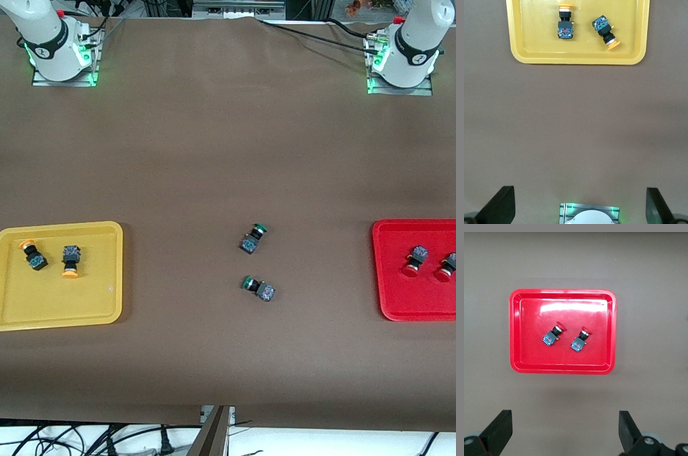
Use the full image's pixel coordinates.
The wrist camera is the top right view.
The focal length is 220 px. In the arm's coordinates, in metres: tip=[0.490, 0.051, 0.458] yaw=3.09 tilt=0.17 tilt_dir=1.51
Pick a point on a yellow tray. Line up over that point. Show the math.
Yellow tray: at (579, 58)
Going straight down, the gripper lands at: (591, 84)
Gap right in the picture ~ -0.029 m
Gap up in the picture ~ 0.071 m
Picture right, in the arm's axes = (cos(yaw), sin(yaw)) = (cos(3.09), sin(3.09)) = (-0.999, 0.052)
Picture up, in the arm's axes = (-sin(yaw), cos(yaw)) = (-0.052, -0.999)
Move = gap right * picture right + gap up * picture up = -0.029 * (-0.999, 0.052) + 0.071 * (-0.052, -0.999) = (0.025, -0.072) m
Target = tip + move = (0.490, 0.051) + (0.025, -0.072) = (0.515, -0.021) m
Length of the move = sqrt(0.025**2 + (-0.072)**2) = 0.076 m
Lined up before the move (within 0.02 m)? 0.076 >= 0.02, so no
